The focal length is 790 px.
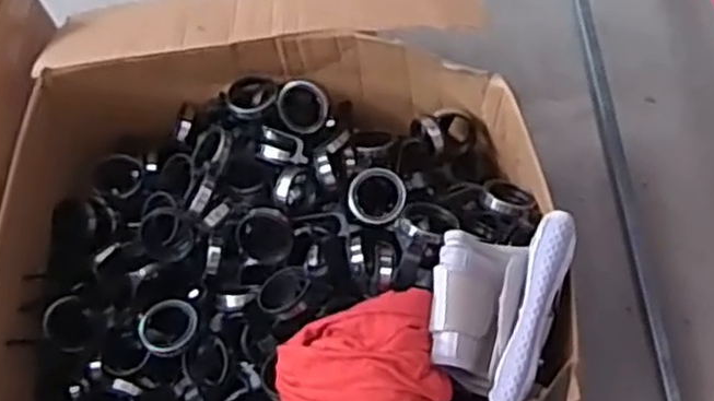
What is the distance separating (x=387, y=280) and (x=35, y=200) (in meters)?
0.497

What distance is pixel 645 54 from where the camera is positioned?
1.443 m

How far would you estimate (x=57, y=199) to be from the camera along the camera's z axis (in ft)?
3.756

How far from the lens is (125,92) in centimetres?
121.9

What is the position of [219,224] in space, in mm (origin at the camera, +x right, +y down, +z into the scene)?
(-176, 34, 1048)

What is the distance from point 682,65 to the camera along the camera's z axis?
1.421 meters

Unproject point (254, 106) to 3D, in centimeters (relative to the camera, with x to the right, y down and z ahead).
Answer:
(-14.3, -13.1, 115.6)

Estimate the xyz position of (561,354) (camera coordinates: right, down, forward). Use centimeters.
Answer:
(23.4, 17.6, 87.8)

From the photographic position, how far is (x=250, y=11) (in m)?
1.198

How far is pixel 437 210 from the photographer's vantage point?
0.991m

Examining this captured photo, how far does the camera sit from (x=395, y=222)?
100.8 centimetres

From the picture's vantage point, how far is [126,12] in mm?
1241

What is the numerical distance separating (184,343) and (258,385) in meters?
0.108

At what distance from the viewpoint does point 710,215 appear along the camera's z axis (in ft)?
4.504

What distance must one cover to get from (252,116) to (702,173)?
80.7 centimetres
